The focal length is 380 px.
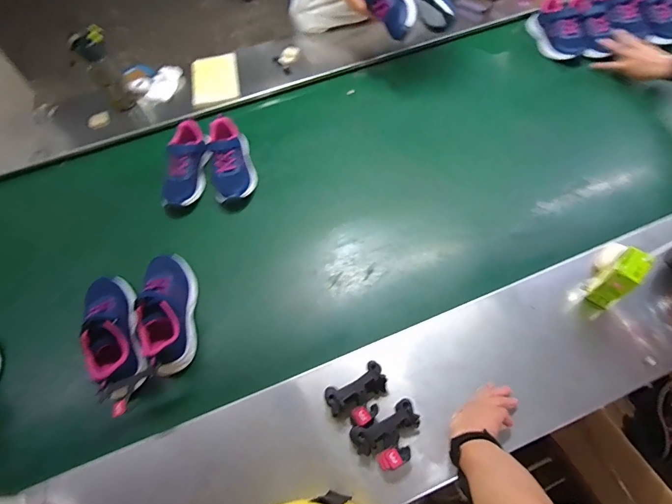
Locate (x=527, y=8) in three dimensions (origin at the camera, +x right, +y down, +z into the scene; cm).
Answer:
(61.0, -77.6, 120.1)

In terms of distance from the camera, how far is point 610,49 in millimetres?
1036

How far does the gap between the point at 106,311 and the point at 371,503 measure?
0.573m

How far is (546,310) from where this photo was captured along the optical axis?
687 millimetres

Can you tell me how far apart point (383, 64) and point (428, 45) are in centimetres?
16.1

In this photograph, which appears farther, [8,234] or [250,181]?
[8,234]

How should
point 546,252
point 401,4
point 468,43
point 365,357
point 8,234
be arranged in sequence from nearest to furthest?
point 365,357, point 546,252, point 401,4, point 8,234, point 468,43

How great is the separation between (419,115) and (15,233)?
1.178 metres

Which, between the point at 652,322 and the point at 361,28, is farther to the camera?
the point at 361,28

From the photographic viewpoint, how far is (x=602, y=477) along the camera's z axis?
84.6 centimetres

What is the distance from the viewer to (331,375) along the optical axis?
662mm

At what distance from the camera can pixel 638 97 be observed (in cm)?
111.9

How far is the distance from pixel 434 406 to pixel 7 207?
3.859ft

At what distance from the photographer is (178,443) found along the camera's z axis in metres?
0.637

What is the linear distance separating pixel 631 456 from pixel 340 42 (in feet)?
4.366

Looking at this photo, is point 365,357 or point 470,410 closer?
point 470,410

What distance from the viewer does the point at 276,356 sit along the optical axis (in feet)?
2.397

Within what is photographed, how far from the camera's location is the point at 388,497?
570mm

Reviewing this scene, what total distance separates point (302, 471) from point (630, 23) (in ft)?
4.622

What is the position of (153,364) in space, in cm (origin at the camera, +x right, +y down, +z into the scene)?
(-31.2, 19.2, 64.2)

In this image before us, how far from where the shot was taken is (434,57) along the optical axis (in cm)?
115.3

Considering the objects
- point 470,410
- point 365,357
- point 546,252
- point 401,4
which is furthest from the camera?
point 401,4

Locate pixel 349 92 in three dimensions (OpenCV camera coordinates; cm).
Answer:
(3.9, -45.7, 108.1)
